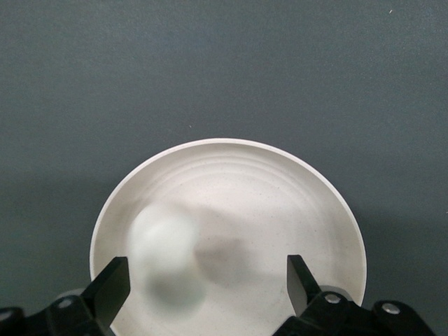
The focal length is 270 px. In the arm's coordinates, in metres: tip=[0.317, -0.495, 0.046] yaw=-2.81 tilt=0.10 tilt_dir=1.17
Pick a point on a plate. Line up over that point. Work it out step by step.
Plate: pixel (260, 206)
Spot straight below the gripper: (216, 241)
Error right in the image ≈ 0.034 m
Error up in the image ≈ 0.027 m
Image right, in the arm's axes = (cos(yaw), sin(yaw)) = (cos(-2.81), sin(-2.81)) = (-0.946, -0.326)
Image up, in the arm's axes = (-sin(yaw), cos(yaw)) = (0.326, -0.946)
Move = error right × image right + error up × image up = 0.034 × (-0.946, -0.326) + 0.027 × (0.326, -0.946) = (-0.023, -0.037) m
Target = tip + move = (0.317, -0.495) + (-0.023, -0.037) = (0.294, -0.532) m
Length of the move = √((-0.023)² + (-0.037)²) = 0.044 m
Lined up before moving (within 0.02 m)? 0.044 ≥ 0.02, so no
